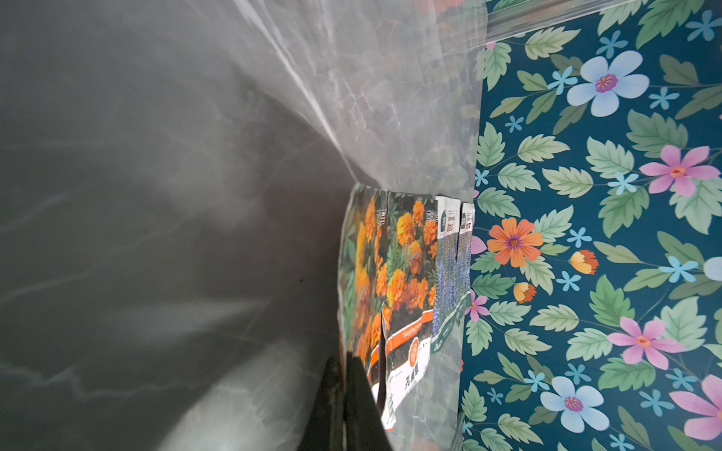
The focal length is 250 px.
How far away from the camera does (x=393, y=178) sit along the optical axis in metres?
0.187

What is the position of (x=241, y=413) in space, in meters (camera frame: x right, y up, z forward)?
(-0.042, -0.068, 0.098)

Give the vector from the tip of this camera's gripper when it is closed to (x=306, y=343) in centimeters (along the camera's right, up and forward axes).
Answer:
(-2.1, -0.3, 2.9)

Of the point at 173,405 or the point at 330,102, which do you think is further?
the point at 330,102

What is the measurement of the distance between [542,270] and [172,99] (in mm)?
567

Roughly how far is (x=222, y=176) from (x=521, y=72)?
56.5 cm

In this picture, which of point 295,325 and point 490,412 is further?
point 490,412

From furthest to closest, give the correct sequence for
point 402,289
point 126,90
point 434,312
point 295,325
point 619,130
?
point 619,130, point 434,312, point 402,289, point 295,325, point 126,90

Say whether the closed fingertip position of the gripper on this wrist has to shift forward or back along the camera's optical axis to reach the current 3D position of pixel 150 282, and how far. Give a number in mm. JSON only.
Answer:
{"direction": "back", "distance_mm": 24}

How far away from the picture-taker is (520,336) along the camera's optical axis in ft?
1.590

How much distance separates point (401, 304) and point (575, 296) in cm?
42.1

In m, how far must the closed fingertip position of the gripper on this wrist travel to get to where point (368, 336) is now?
0.067

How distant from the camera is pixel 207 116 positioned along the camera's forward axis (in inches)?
3.13

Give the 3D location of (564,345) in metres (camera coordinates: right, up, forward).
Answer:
(0.384, -0.198, 0.449)

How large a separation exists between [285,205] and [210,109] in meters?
0.042

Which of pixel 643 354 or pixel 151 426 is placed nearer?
pixel 151 426

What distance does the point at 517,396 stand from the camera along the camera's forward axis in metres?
0.494

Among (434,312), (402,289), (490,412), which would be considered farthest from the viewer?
(490,412)

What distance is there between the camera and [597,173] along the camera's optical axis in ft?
1.337

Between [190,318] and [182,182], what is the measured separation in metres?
0.040

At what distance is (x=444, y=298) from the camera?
313 millimetres

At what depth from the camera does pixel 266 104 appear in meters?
0.097

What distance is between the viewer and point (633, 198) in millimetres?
387

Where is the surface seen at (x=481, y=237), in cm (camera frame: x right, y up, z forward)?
(26.7, -1.9, 50.9)

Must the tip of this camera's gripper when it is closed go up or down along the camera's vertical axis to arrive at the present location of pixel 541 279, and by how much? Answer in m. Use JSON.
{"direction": "down", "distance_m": 0.039}

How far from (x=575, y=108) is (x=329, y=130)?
50.0cm

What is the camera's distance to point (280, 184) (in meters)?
0.105
